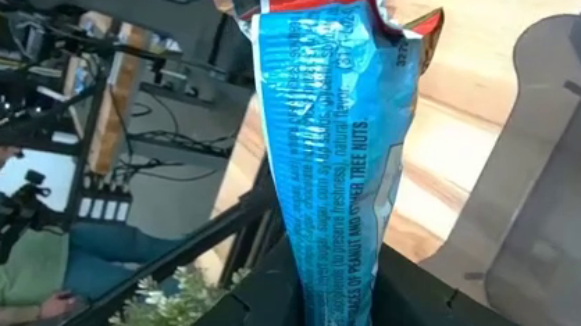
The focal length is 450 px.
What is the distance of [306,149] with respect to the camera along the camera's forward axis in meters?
0.074

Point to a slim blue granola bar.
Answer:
[331, 199]

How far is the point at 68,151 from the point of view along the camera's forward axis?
1.569m

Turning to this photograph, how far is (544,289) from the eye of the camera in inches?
11.53

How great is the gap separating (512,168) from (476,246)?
5.9 cm

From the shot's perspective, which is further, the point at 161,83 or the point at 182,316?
the point at 161,83

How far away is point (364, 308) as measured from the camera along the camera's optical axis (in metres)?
0.082

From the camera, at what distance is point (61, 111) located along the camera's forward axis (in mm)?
1588

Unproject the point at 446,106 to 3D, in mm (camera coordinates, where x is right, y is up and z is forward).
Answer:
(132, 48, 384)

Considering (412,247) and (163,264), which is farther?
(163,264)

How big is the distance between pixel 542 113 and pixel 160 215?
1.585 meters

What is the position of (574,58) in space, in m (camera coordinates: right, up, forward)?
(0.169, 0.062, 0.269)

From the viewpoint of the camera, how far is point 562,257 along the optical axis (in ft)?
0.941

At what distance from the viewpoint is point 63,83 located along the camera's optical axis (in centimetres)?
227.7

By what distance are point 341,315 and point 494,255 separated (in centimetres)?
28.0

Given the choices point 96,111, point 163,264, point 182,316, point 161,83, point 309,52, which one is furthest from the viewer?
point 161,83

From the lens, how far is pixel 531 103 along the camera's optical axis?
0.277 meters

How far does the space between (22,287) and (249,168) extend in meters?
1.319
